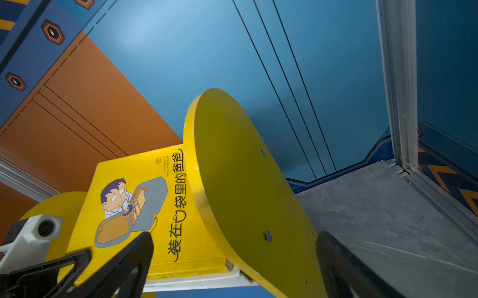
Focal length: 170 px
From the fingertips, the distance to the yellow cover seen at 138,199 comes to 172 mm.
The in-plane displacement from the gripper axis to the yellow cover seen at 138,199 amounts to 120 mm to the left and 69 mm down.
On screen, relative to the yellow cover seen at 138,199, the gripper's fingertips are lower.
